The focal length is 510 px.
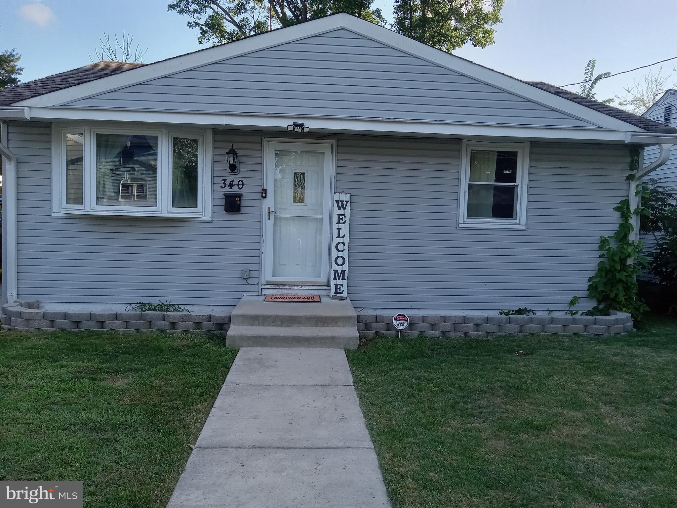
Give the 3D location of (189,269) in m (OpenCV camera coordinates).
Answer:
(-1.93, 0.20, 6.55)

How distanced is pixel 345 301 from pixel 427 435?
10.1 ft

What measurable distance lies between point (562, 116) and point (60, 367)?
6242 mm

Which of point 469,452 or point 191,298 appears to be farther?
point 191,298

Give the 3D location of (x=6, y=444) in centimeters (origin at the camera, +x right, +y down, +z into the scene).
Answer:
(-209, 120, 319)

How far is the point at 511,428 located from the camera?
12.0 feet

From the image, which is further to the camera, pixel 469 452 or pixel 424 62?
pixel 424 62

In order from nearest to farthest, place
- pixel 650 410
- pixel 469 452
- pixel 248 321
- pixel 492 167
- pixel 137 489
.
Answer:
pixel 137 489 → pixel 469 452 → pixel 650 410 → pixel 248 321 → pixel 492 167

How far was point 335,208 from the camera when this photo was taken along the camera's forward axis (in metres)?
6.46

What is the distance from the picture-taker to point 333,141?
6.62 m

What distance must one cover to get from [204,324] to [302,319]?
4.17ft

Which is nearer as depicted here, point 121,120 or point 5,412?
point 5,412

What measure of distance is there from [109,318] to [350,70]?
415 centimetres

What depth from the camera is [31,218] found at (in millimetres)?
6293

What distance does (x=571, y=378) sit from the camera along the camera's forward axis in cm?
479

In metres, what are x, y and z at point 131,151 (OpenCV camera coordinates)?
(-2.57, -1.27, 6.29)

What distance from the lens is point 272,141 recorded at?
21.6 feet

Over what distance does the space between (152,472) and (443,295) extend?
15.4ft

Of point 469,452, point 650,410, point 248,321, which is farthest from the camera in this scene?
point 248,321

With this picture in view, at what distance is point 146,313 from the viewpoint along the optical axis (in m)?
6.04

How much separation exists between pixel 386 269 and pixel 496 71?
2.84 metres

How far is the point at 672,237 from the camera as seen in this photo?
7.74 metres

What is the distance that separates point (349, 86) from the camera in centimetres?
618
